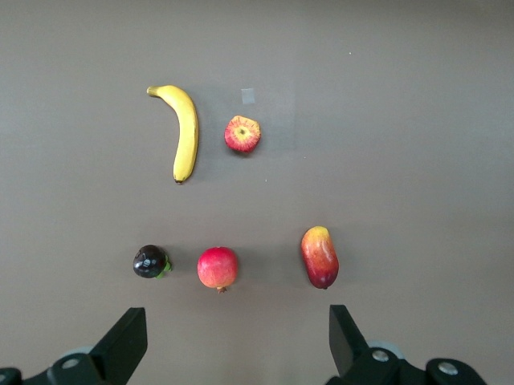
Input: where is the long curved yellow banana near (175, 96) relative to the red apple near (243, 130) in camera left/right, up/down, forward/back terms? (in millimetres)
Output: Left: 129 millimeters, then up: 69 millimeters, then forward: 25 millimeters
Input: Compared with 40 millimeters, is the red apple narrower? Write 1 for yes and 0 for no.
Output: 0
